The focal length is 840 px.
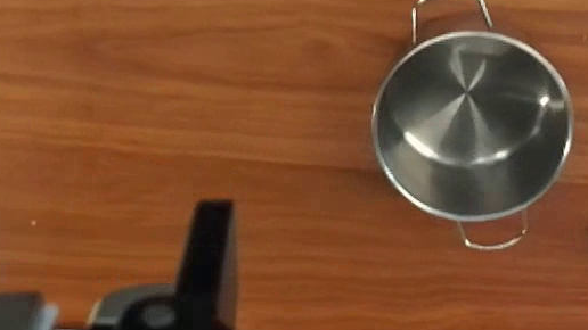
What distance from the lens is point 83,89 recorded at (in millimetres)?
508

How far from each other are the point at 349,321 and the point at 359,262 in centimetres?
4.2

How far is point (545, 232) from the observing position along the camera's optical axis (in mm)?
486

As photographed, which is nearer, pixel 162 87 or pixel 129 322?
pixel 129 322

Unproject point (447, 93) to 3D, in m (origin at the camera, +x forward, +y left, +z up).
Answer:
(0.455, -0.084, 0.039)

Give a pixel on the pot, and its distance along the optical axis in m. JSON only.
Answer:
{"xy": [475, 126], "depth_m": 0.464}

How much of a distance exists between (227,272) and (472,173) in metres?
0.350

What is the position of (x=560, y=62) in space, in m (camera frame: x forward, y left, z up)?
(0.454, -0.147, 0.057)

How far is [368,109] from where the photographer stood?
1.570 feet

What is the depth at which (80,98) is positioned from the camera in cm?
51.0

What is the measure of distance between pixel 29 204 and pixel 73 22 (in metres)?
0.123

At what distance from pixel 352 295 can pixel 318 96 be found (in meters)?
0.129

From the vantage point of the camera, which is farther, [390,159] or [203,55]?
[203,55]

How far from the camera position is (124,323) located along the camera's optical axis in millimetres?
113

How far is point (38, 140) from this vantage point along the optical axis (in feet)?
1.715

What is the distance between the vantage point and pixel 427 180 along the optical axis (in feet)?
1.489

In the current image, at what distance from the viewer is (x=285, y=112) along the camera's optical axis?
0.488 metres

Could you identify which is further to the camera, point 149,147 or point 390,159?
point 149,147
